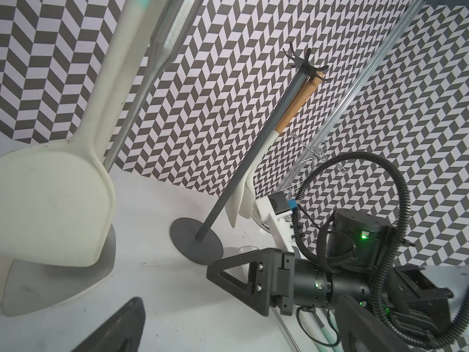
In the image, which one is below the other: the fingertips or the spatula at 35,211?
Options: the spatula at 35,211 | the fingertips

the fingertips

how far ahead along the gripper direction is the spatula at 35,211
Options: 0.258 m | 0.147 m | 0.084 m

0.084 m

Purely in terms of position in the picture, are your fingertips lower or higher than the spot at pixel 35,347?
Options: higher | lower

higher

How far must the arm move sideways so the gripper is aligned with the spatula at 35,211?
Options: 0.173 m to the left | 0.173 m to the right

0.173 m to the left

